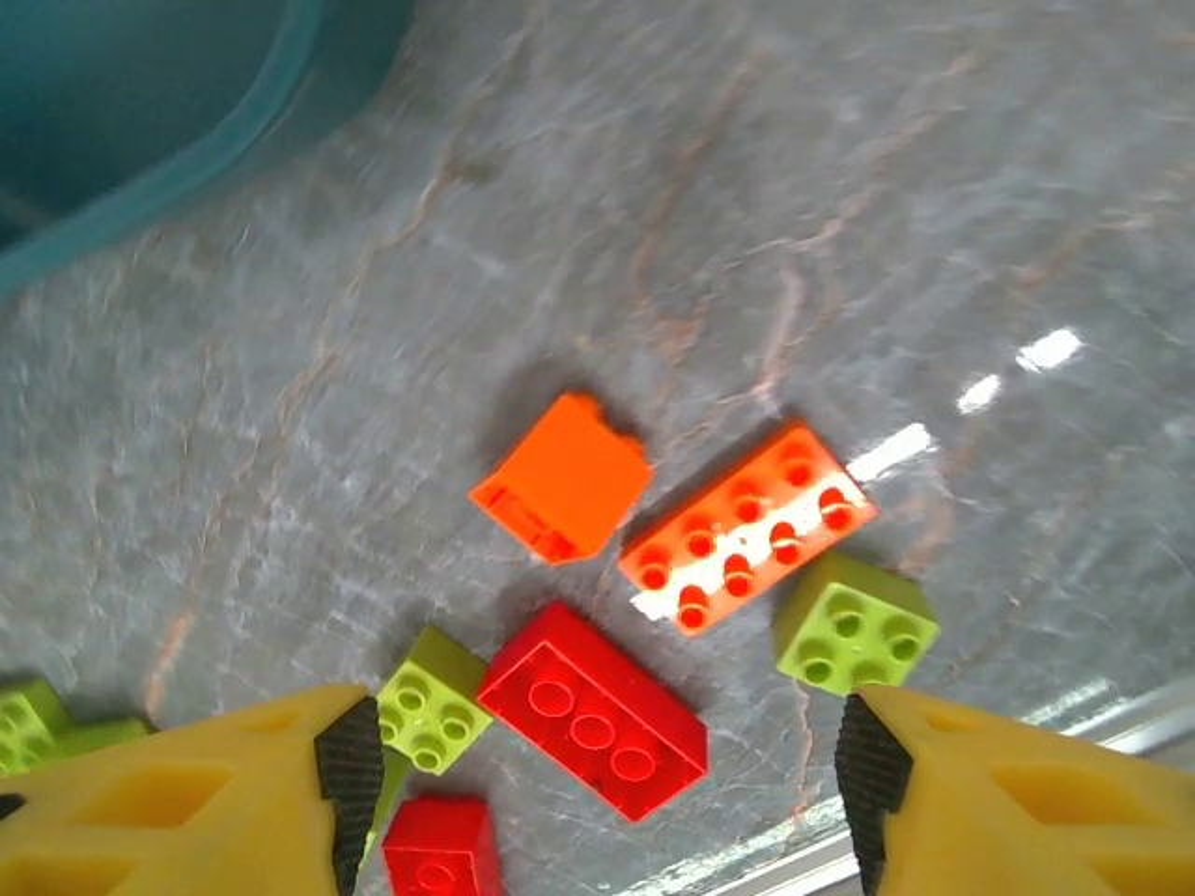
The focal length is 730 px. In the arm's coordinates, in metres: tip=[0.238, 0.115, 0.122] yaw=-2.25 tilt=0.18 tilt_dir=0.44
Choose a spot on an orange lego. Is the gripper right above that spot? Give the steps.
Orange lego: at (773, 512)
Spot straight below the gripper: (672, 422)
Error right in the image ≈ 0.028 m
Error up in the image ≈ -0.020 m
Image right, in the arm's axes = (cos(yaw), sin(yaw)) = (cos(-2.25), sin(-2.25)) = (-0.628, -0.778)
Image up, in the arm's axes = (-sin(yaw), cos(yaw)) = (0.778, -0.628)
Move = error right × image right + error up × image up = 0.028 × (-0.628, -0.778) + (-0.020) × (0.778, -0.628) = (-0.033, -0.009) m
New position = tip + move = (0.238, 0.115) + (-0.033, -0.009) = (0.205, 0.106) m
Length of the move = √((-0.033)² + (-0.009)²) = 0.034 m
Lined up (within 0.02 m)? 0.034 ≥ 0.02, so no
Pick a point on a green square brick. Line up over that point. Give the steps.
Green square brick: at (34, 717)
Spot straight below the gripper: (672, 422)
Error right in the image ≈ -0.218 m
Error up in the image ≈ -0.115 m
Image right, in the arm's axes = (cos(yaw), sin(yaw)) = (cos(-2.25), sin(-2.25)) = (-0.628, -0.778)
Image up, in the arm's axes = (-sin(yaw), cos(yaw)) = (0.778, -0.628)
Move = error right × image right + error up × image up = -0.218 × (-0.628, -0.778) + (-0.115) × (0.778, -0.628) = (0.047, 0.242) m
New position = tip + move = (0.238, 0.115) + (0.047, 0.242) = (0.285, 0.357) m
Length of the move = √(0.047² + 0.242²) = 0.247 m
Lined up before the move (within 0.02 m)? 0.247 ≥ 0.02, so no
